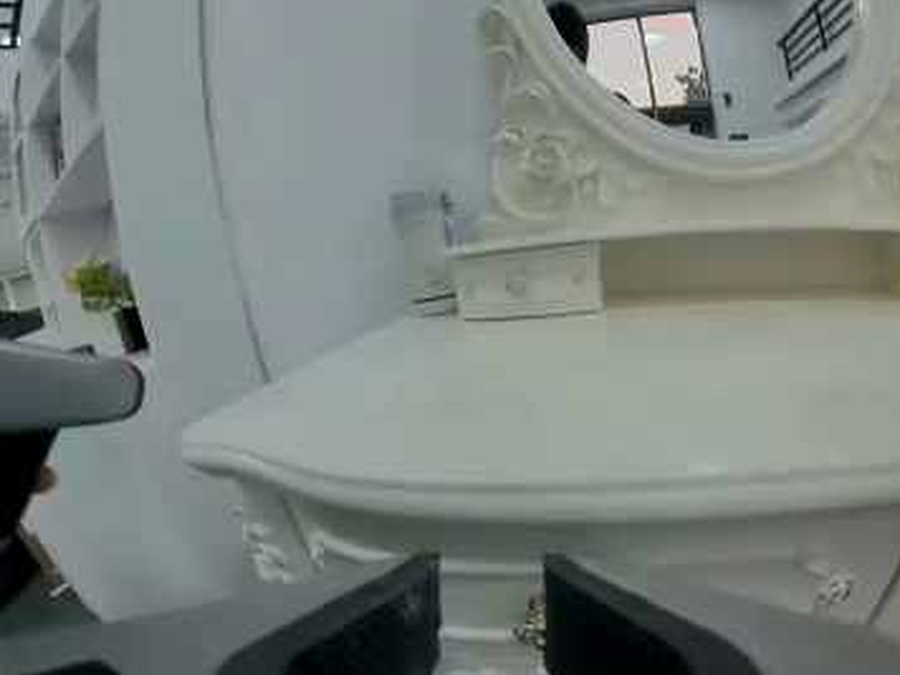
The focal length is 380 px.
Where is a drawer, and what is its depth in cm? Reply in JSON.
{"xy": [539, 281], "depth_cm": 41.1}
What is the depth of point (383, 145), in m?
0.573
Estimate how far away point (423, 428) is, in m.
0.214
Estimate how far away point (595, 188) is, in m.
0.462
